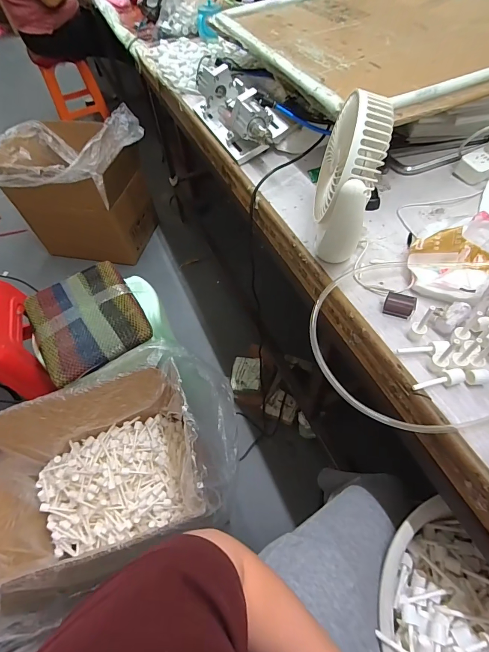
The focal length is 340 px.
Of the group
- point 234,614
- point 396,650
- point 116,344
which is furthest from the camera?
point 116,344

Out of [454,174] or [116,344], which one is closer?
[454,174]

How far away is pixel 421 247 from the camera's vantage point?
20.14 inches

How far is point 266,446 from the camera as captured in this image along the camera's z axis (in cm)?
113.9

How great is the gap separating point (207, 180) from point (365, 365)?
61.34 inches

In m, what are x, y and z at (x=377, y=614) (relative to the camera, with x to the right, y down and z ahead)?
(0.170, 0.367, 0.434)

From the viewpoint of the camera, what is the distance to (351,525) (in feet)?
1.655

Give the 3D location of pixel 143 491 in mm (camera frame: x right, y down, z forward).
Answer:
(-261, 427, 876)

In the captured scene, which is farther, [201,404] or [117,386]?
[201,404]

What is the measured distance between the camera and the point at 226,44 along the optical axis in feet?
3.444

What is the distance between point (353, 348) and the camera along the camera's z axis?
50.9 centimetres

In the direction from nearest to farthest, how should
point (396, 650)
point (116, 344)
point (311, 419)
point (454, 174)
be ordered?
point (396, 650) → point (454, 174) → point (116, 344) → point (311, 419)

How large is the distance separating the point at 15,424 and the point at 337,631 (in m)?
0.733

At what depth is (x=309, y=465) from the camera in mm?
1114

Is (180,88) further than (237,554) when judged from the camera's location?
Yes

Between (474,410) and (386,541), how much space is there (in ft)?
0.774

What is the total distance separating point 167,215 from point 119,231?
41.6 centimetres

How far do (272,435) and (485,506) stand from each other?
0.784 meters

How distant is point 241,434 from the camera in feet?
3.648

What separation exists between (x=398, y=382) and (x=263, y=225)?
39.3cm

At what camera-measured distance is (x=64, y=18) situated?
75.55 inches

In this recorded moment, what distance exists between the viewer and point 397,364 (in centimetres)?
43.8

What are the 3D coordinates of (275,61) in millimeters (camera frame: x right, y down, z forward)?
(63, -532, 686)
